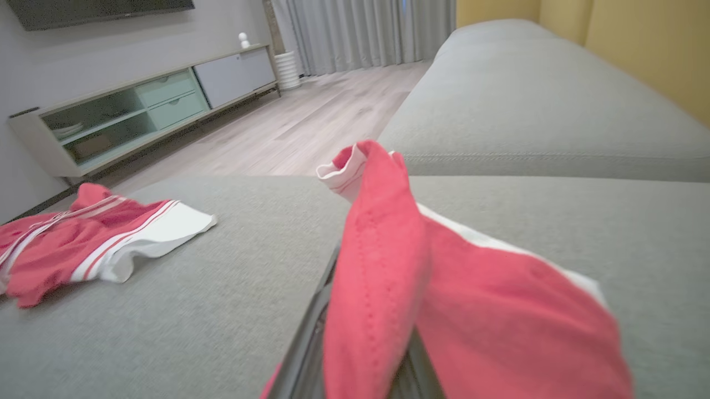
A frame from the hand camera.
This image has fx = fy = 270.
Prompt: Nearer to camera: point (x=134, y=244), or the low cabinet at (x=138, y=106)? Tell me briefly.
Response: Point (x=134, y=244), it seems.

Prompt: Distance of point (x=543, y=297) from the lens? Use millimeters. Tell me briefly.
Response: Looks like 133 mm.

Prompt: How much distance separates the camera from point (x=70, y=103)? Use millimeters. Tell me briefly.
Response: Maybe 1395 mm.

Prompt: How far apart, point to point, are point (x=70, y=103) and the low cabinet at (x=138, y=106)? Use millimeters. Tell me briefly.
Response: Best guess: 369 mm.

